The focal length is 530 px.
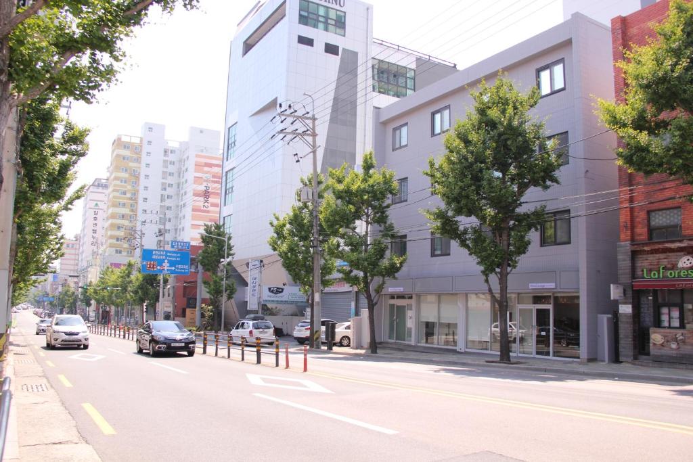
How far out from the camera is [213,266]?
2010 inches

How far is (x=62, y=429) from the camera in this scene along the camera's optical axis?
7.80 m

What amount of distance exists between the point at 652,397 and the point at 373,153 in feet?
75.0

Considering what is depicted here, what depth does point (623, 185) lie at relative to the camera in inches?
816

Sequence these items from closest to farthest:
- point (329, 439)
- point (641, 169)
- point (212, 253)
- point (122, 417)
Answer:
point (329, 439) < point (122, 417) < point (641, 169) < point (212, 253)

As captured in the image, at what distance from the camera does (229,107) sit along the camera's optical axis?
68.5 meters

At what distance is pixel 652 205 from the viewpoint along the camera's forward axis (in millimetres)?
19859

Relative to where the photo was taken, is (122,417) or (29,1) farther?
(29,1)

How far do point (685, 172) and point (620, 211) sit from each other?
6290mm

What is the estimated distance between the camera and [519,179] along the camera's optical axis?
20.3 meters

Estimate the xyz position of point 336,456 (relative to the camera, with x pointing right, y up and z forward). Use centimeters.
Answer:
(-12, -257, 605)

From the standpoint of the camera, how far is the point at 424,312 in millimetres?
29281

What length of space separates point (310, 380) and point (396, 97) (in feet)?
175

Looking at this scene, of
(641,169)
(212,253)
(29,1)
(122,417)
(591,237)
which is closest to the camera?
(122,417)

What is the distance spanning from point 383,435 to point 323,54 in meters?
55.2

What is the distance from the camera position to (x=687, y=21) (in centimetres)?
1442

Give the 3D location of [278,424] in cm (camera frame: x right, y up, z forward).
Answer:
(-101, -287, 786)

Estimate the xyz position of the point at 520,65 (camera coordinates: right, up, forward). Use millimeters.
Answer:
(8176, 7747, 24875)

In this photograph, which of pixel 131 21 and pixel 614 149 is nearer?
pixel 131 21

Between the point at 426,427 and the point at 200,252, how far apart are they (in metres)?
46.4

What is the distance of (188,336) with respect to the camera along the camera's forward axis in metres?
21.8

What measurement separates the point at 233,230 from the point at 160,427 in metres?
55.5

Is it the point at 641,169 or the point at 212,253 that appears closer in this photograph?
the point at 641,169
